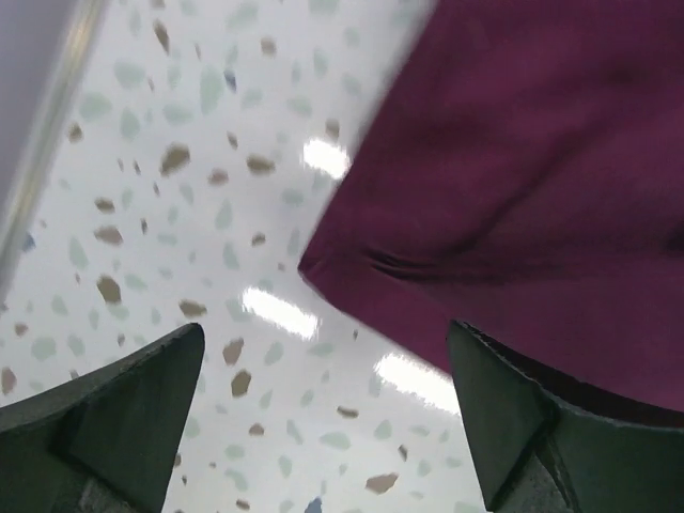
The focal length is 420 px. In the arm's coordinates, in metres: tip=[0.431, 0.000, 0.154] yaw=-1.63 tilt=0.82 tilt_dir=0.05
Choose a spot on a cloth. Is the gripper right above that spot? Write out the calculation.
Cloth: at (507, 202)
Where the gripper would land: (354, 293)
Offset right in the picture ~ 0.091 m
Offset up in the picture ~ 0.056 m
Picture right, in the arm's axes = (cos(yaw), sin(yaw)) = (cos(-1.63), sin(-1.63)) = (-0.059, -0.998)
Picture up, in the arm's axes = (-sin(yaw), cos(yaw)) = (0.998, -0.059)
Move = offset right * picture right + offset up * picture up = 0.091 * (-0.059, -0.998) + 0.056 * (0.998, -0.059) = (0.051, -0.094) m
New position = tip + move = (0.431, 0.000) + (0.051, -0.094) = (0.482, -0.094) m
Distance to move = sqrt(0.051**2 + (-0.094)**2) = 0.107 m
Lined up (within 0.02 m)? 0.107 >= 0.02, so no
